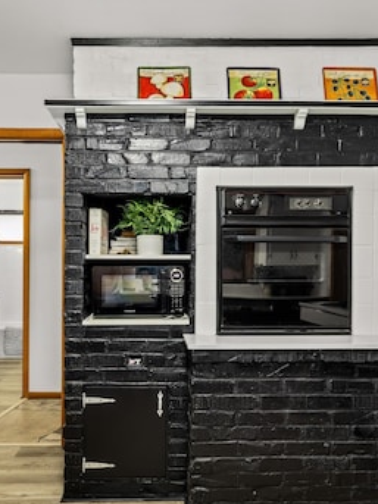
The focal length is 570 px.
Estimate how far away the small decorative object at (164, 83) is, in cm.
329.5
